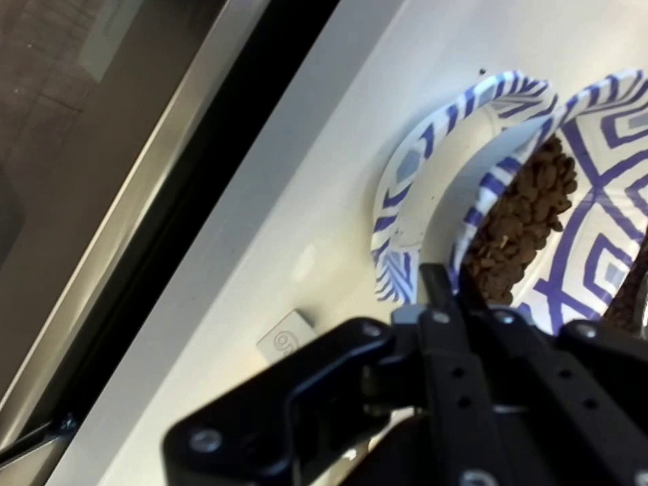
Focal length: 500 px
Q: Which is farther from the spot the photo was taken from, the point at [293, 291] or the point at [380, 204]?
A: the point at [293, 291]
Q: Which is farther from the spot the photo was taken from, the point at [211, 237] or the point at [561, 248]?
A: the point at [211, 237]
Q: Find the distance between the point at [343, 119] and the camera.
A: approx. 231 mm
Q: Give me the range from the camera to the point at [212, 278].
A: approx. 252 mm
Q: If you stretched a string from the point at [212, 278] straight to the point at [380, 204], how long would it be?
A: approx. 91 mm
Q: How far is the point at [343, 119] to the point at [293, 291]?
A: approx. 99 mm
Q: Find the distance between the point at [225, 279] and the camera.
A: approx. 246 mm
